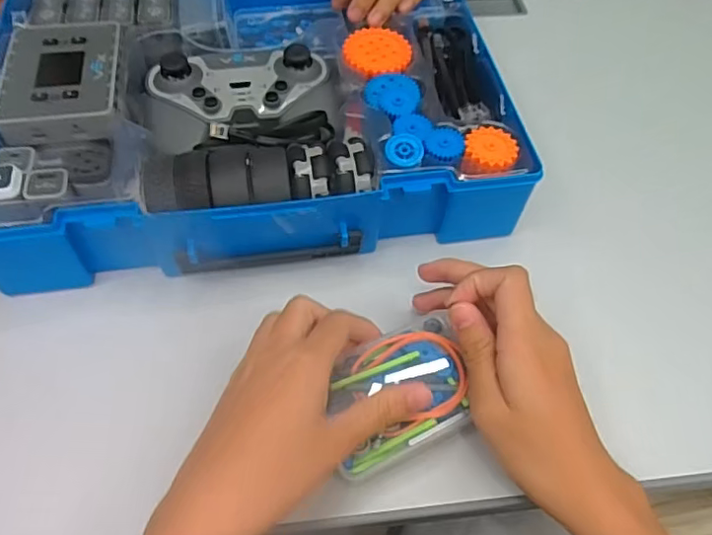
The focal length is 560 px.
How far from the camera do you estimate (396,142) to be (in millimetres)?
366

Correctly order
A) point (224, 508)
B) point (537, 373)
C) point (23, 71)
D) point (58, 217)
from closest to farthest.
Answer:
point (224, 508) → point (537, 373) → point (58, 217) → point (23, 71)

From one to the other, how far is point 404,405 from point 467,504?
82 mm

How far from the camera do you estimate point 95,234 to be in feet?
1.096

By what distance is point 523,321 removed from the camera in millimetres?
285

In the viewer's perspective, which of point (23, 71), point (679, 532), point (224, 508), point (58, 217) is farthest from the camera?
point (679, 532)

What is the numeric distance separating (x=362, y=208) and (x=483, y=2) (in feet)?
1.220

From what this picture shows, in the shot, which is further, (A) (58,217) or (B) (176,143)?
(B) (176,143)

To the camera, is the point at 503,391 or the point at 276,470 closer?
the point at 276,470

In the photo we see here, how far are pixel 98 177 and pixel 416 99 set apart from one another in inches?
8.44

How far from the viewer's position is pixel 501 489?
31.8cm

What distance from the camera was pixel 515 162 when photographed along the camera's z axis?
0.365 meters

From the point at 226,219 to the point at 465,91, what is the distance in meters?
0.204

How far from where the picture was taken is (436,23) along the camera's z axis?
0.453m

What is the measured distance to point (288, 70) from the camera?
0.426 m

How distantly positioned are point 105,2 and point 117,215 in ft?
0.707

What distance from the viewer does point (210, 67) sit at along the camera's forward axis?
427mm

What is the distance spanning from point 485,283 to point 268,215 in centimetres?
13.6

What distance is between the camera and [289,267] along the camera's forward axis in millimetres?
386

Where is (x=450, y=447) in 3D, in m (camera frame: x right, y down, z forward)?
(0.056, 0.106, 0.331)

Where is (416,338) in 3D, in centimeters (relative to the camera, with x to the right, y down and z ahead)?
(3.6, 4.2, 33.3)

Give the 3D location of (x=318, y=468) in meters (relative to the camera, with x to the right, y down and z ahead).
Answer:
(-0.017, 0.090, 0.251)
